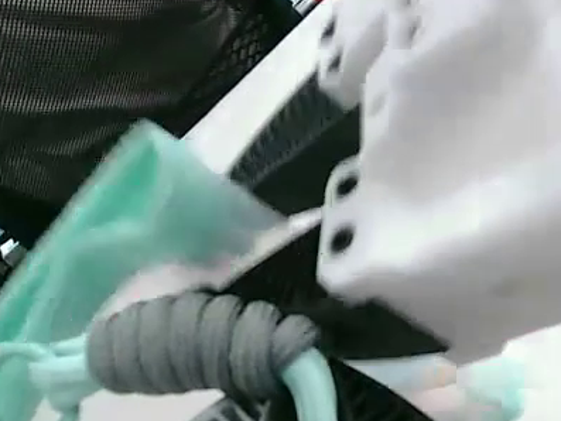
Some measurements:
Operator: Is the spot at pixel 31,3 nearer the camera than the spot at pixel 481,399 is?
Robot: No
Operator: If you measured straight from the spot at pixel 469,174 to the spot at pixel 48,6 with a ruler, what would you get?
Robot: The distance is about 0.722 meters.
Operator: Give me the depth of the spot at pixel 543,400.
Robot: That's 0.294 meters.
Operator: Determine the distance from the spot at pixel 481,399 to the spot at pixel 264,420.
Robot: The distance is about 0.229 meters.
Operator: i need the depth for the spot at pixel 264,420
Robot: 0.111 meters from the camera.
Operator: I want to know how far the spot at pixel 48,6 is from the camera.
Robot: It's 0.744 meters away.
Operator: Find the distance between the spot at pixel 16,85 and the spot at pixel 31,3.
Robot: The distance is about 0.093 meters.
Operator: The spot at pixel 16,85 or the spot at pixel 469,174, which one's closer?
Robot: the spot at pixel 469,174
